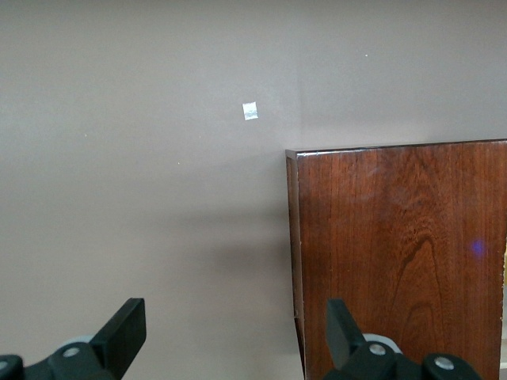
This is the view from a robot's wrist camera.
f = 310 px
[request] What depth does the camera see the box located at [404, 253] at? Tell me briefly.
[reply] It's about 379 mm away.
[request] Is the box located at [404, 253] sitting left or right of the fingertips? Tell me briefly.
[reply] Right.
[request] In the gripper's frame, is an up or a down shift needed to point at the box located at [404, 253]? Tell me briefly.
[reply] It's down in the gripper's frame.
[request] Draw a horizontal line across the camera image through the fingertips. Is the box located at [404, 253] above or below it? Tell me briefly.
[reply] The box located at [404, 253] appears above the fingertips in the camera image.
